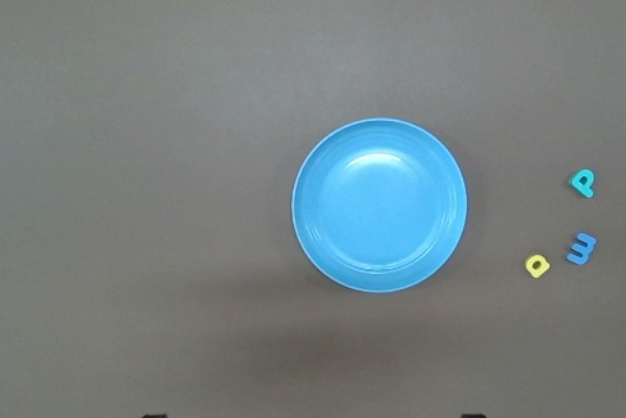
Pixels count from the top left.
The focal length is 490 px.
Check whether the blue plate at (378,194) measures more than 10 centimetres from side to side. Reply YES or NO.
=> YES
